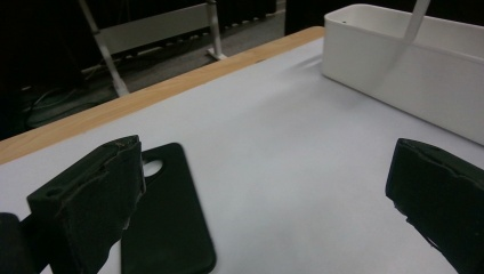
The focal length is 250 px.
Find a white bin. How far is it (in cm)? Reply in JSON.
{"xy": [411, 63], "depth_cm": 29.8}
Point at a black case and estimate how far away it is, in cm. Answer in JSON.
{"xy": [168, 227], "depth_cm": 22.5}
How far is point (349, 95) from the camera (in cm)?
37.8
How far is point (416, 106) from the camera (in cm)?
31.9
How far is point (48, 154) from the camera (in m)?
0.32
